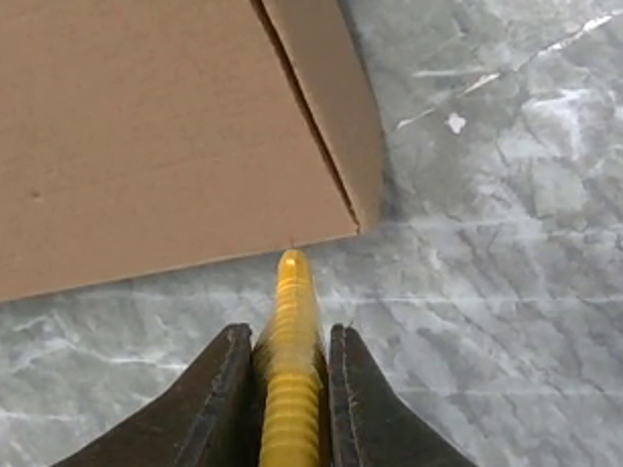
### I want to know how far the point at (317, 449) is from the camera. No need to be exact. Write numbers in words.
four inches

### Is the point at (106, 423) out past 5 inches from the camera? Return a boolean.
true

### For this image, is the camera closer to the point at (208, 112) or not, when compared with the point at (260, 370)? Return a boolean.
false

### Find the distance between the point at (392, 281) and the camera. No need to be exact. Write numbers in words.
twelve inches

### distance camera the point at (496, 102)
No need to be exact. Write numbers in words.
eleven inches

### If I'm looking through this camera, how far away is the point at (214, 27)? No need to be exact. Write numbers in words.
eight inches

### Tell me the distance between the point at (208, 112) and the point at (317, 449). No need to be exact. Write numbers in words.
five inches

